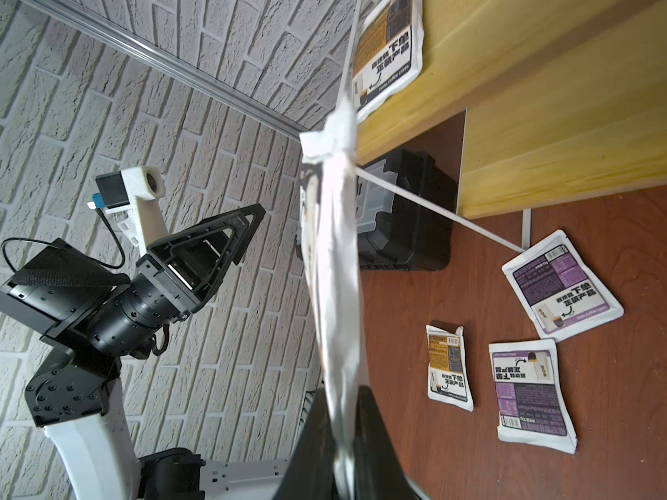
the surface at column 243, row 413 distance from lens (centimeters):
80.7
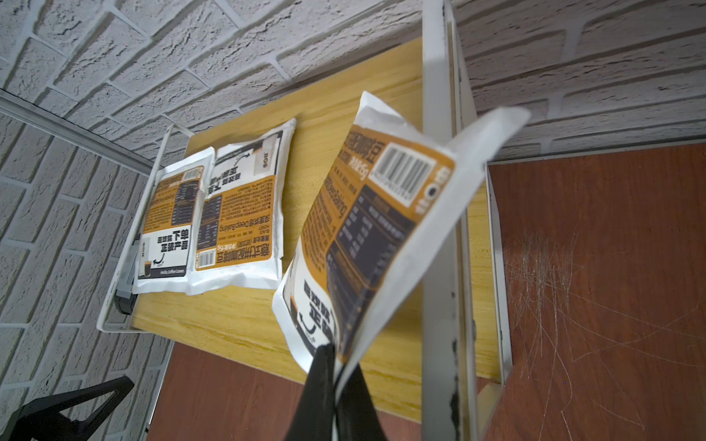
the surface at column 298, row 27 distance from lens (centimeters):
29.0
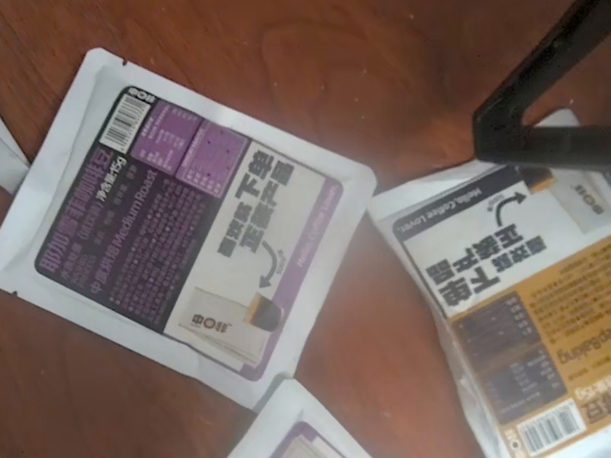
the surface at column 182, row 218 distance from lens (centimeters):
20.4
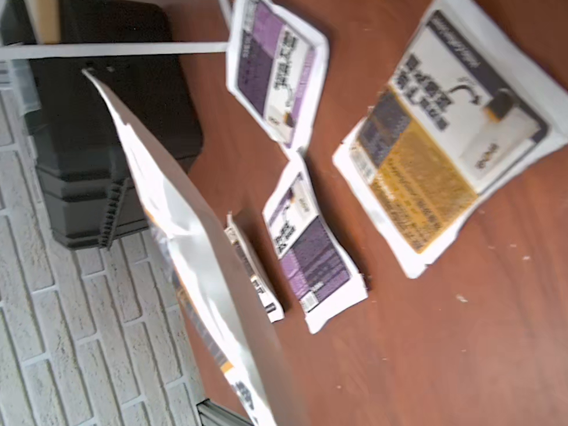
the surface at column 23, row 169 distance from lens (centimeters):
81.7
